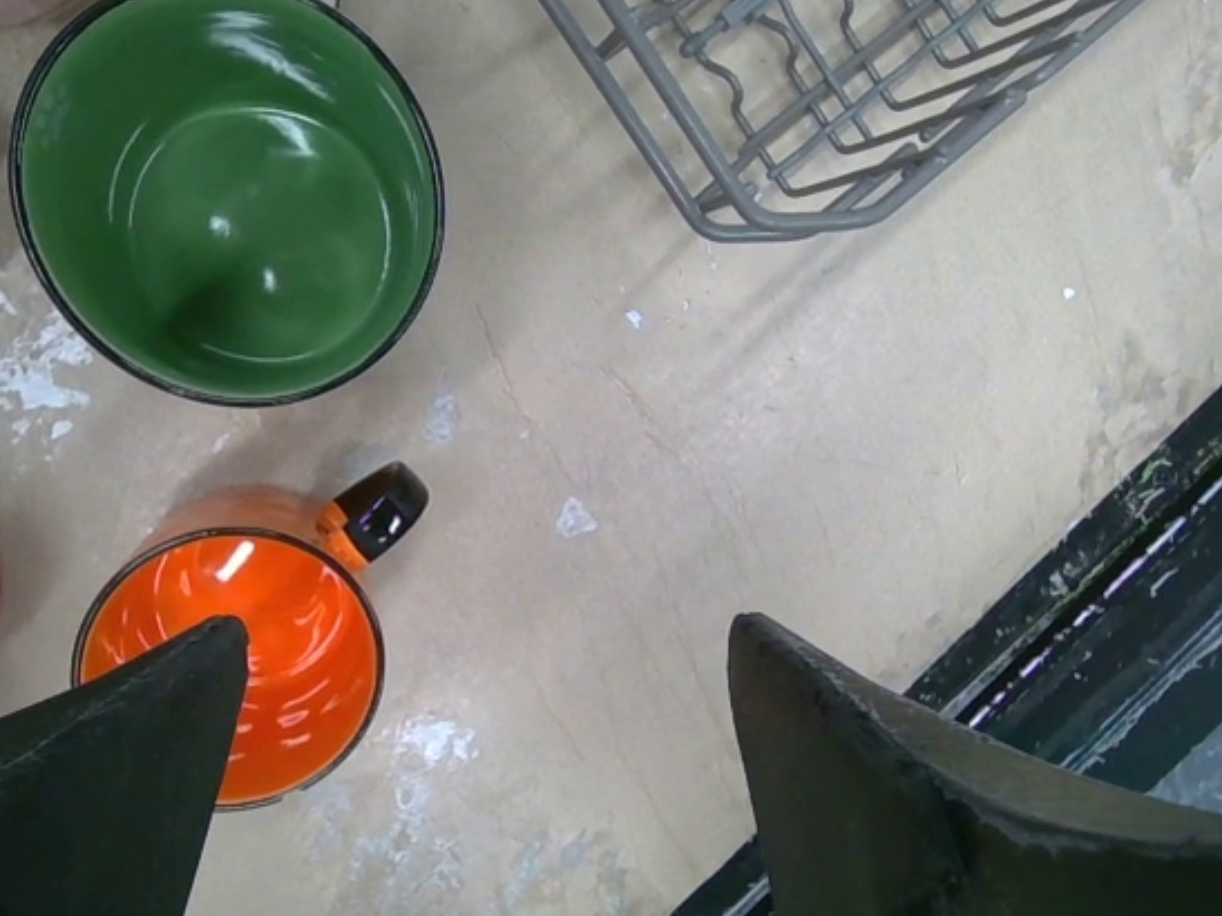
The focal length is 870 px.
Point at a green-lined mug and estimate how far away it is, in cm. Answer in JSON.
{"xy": [226, 179], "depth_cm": 30.1}
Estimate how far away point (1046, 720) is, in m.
0.436
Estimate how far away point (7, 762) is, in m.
0.083
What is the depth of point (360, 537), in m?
0.267
